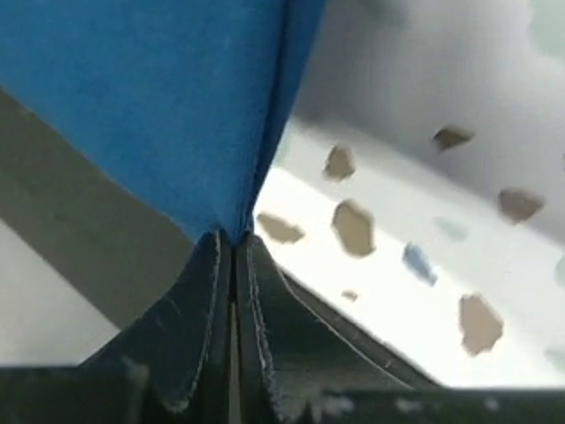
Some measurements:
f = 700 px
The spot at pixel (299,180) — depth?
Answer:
~20.2 centimeters.
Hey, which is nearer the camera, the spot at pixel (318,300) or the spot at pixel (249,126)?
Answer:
The spot at pixel (249,126).
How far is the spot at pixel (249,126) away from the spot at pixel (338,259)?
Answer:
~7.3 centimeters.
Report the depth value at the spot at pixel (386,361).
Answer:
~21.8 centimeters.
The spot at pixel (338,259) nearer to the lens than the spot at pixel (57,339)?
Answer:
Yes.
